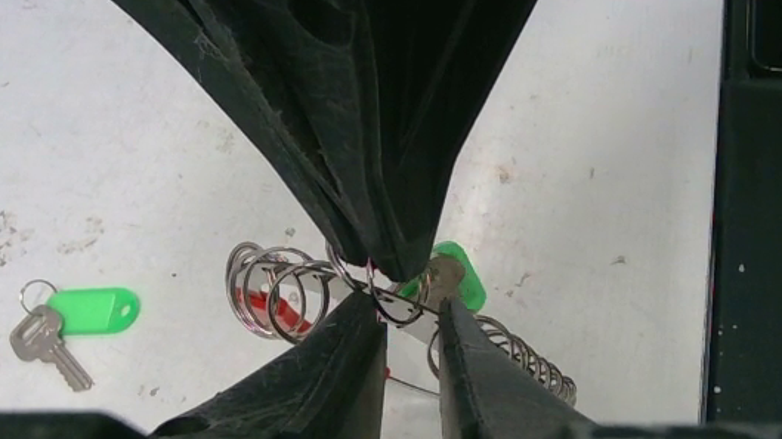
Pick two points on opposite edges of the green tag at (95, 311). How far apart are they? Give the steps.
Actual size ≈ 4.1 cm
Endpoints: (58, 313), (140, 309)
Apparent size = √((140 − 58)² + (313 − 309)²) = 82 px
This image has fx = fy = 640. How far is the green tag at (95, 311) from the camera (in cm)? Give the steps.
Depth = focal length × actual size ÷ apparent size = 640 × 4.1 ÷ 82 = 32.0 cm
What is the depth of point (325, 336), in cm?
11.1
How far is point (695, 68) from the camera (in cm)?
34.2
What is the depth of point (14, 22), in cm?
43.9
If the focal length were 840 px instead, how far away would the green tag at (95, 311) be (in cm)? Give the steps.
Depth = focal length × actual size ÷ apparent size = 840 × 4.1 ÷ 82 = 42.0 cm
